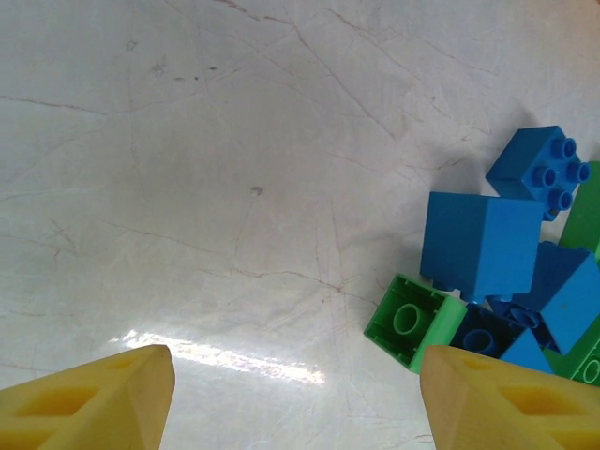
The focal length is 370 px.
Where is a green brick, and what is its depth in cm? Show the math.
Pixel: (415, 316)
Opposite edges: (395, 358), (434, 288)
Apparent size = √((434 − 395)² + (358 − 288)²) = 80 px
Physical size ≈ 3.1 cm
Distance = focal length × physical size ÷ apparent size = 370 × 3.1 ÷ 80 = 14.3 cm
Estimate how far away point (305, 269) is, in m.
0.15
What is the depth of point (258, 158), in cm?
13.3
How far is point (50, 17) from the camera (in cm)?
10.5
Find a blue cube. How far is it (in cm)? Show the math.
Pixel: (480, 244)
Opposite edges: (473, 302), (487, 197)
Apparent size = √((487 − 473)² + (302 − 197)²) = 106 px
Physical size ≈ 4.2 cm
Distance = focal length × physical size ÷ apparent size = 370 × 4.2 ÷ 106 = 14.7 cm
